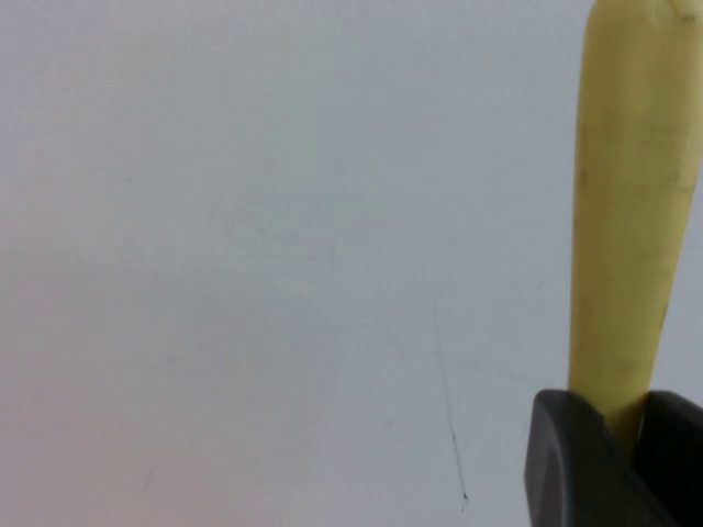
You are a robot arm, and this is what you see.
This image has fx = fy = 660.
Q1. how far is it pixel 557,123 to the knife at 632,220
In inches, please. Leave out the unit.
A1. 6.1

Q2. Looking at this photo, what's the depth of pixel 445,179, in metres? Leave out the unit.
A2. 0.252

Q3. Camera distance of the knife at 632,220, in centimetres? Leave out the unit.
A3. 11.6

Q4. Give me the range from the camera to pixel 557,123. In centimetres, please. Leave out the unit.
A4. 26.0

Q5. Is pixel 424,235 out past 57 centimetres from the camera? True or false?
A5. false

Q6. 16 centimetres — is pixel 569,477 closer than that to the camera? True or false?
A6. true

